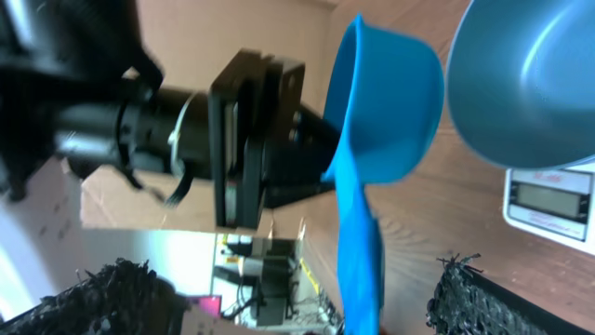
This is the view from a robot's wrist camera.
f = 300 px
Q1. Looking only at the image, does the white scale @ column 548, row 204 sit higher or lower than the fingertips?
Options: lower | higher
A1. higher

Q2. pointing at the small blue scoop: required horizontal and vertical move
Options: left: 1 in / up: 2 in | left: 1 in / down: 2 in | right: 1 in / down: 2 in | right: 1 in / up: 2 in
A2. right: 1 in / up: 2 in

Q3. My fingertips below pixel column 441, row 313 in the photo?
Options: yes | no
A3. no

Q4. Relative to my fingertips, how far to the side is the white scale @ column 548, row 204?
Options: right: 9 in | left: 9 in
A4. right: 9 in

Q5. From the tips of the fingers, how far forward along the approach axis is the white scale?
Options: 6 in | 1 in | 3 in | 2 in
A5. 6 in

